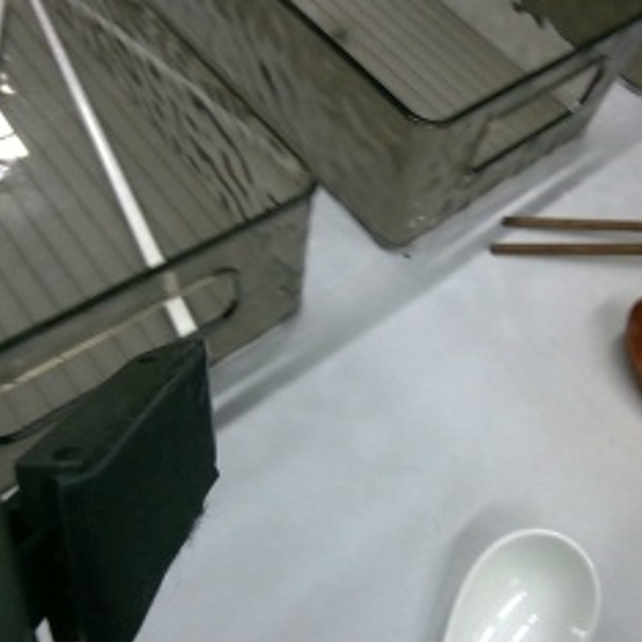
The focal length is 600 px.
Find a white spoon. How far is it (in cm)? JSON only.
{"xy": [522, 599], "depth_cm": 19.6}
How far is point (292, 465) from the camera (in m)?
0.218
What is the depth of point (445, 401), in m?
0.239
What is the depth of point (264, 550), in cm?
20.3
